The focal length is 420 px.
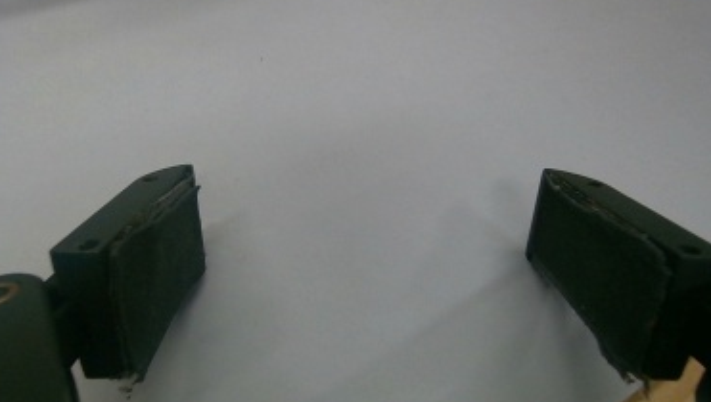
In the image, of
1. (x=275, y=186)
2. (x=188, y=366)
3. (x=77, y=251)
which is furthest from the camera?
(x=275, y=186)

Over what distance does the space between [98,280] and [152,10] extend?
13.6 cm

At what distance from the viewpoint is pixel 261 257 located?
0.10 m

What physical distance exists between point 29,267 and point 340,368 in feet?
0.26

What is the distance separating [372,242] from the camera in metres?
0.11

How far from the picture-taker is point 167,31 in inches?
5.90

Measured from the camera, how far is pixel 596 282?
73 millimetres

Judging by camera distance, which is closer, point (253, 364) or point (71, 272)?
point (71, 272)

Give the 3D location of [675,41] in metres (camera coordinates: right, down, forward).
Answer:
(0.122, -0.061, 0.163)

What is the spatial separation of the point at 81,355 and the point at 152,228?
0.86 inches

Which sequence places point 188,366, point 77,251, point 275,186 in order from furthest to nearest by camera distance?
point 275,186 > point 188,366 > point 77,251

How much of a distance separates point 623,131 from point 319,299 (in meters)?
0.11

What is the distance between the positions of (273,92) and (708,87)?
0.15m

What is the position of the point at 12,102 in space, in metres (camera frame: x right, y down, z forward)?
(-0.109, -0.031, 0.126)

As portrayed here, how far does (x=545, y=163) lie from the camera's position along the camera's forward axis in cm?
12.5

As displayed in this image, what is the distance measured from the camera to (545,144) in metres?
0.13

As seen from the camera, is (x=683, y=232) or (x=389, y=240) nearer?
(x=683, y=232)

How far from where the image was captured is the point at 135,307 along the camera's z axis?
0.07m

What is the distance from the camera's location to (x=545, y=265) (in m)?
0.10

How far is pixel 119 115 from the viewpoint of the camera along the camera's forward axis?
126 millimetres

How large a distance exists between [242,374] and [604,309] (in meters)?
0.07

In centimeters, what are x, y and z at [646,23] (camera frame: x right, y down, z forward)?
(11.5, -7.0, 16.8)

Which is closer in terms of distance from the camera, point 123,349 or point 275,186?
point 123,349
